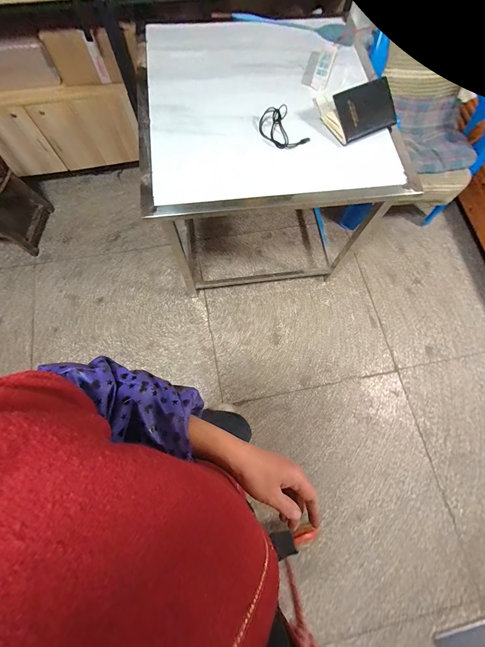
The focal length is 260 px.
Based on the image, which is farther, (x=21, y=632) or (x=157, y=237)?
(x=157, y=237)

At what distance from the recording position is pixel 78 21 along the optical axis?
99.0 centimetres

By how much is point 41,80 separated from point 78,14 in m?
0.320

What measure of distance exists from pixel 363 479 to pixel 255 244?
130.3 centimetres

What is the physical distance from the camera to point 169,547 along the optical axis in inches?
6.34

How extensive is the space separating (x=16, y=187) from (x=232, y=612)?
1886 millimetres

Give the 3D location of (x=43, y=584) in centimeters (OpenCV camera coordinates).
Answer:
(-9.0, 11.8, 11.8)

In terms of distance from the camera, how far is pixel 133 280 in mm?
1427

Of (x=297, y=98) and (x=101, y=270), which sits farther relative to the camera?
(x=101, y=270)

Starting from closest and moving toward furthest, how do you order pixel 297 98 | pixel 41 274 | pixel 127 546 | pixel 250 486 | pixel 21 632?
pixel 21 632
pixel 127 546
pixel 250 486
pixel 297 98
pixel 41 274

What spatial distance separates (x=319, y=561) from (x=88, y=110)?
2.312 metres

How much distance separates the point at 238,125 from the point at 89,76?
2.835 ft

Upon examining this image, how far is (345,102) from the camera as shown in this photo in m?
0.847

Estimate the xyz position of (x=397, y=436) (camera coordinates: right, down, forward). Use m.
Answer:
(0.727, 0.527, 1.223)

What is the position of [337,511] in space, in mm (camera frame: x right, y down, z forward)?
(414, 813, 1134)

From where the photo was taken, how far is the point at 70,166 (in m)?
1.501

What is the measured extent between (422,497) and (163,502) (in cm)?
144.1

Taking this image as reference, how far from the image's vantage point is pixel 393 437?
122.1cm

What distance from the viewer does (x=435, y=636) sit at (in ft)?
3.316

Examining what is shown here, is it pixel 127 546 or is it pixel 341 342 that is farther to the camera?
pixel 341 342

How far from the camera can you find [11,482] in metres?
0.127

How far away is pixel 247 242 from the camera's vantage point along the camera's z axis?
5.023 feet

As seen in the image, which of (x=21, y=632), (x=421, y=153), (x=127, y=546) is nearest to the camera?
(x=21, y=632)
